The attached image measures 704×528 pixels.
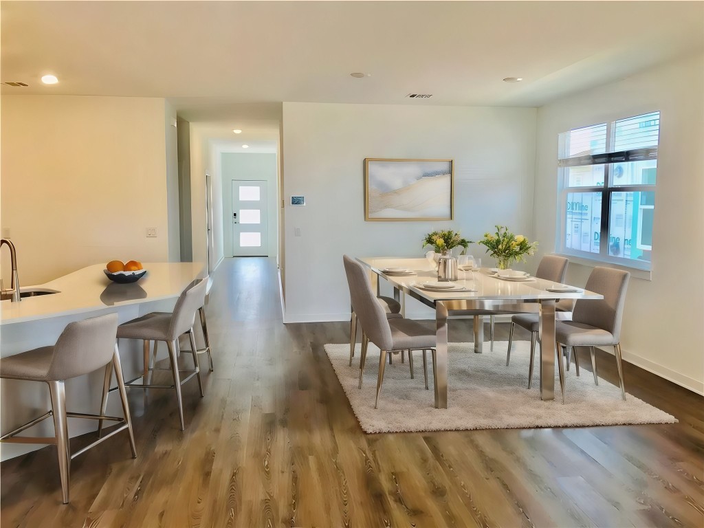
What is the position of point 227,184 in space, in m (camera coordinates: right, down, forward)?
(-3.10, -1.97, 13.75)

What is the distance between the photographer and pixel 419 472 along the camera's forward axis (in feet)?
8.77

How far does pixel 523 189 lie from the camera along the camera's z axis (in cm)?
638

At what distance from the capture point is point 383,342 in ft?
11.0

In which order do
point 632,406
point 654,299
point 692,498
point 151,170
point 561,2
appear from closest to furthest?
point 692,498
point 561,2
point 632,406
point 654,299
point 151,170

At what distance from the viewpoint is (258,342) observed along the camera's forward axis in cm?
521

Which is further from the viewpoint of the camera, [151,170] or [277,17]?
[151,170]

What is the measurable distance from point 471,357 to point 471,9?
268 cm

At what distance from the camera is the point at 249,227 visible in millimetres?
13977

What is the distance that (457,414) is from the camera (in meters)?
3.36

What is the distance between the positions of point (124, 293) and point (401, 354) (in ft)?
7.22

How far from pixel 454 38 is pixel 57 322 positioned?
2.93 metres

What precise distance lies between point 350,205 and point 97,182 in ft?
8.62

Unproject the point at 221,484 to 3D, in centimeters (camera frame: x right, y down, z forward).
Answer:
(-60, 101, 254)

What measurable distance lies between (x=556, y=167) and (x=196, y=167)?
5.34m

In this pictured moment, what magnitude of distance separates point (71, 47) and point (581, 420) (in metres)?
4.15

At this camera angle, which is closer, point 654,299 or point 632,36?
point 632,36

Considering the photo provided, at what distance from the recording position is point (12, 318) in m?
2.38

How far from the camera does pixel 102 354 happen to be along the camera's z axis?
2562mm

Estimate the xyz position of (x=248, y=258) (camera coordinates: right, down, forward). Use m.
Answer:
(-2.53, -0.13, 13.55)

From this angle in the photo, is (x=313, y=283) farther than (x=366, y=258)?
Yes

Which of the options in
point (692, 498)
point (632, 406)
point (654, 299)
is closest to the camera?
point (692, 498)

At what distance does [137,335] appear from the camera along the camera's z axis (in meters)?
3.23
